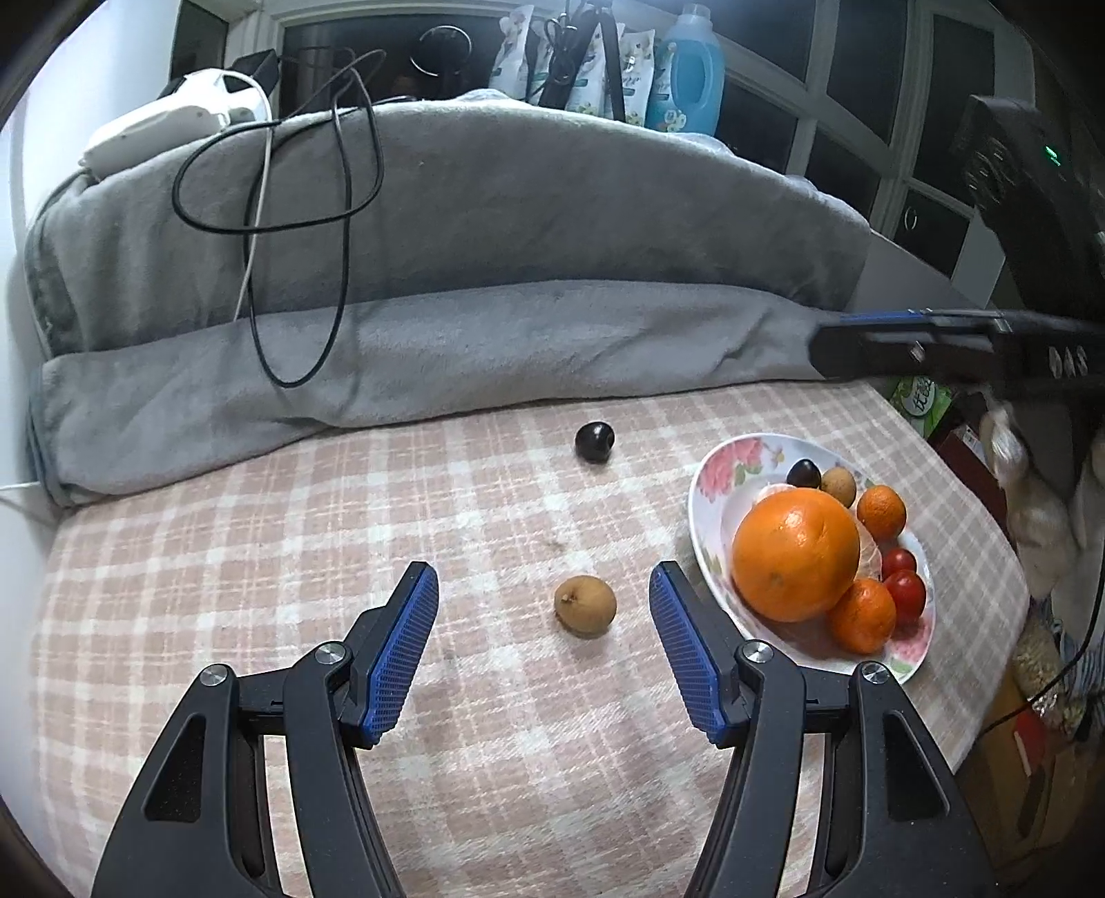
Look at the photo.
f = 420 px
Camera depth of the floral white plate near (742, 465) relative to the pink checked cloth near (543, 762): farther.
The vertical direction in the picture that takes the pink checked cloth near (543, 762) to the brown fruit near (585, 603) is up.
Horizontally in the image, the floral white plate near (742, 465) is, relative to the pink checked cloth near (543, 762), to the right.
